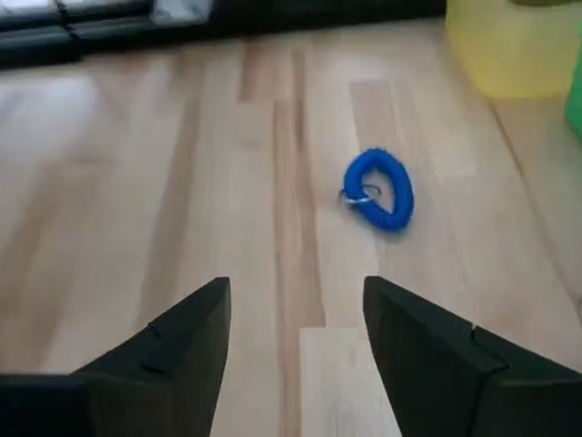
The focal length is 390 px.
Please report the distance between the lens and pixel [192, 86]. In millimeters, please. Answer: 324
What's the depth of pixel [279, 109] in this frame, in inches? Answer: 11.7
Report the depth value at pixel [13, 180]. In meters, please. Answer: 0.274
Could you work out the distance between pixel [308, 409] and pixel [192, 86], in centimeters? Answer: 26.2
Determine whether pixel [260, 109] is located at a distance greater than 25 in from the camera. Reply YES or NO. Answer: NO
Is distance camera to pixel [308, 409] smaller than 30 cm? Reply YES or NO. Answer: YES
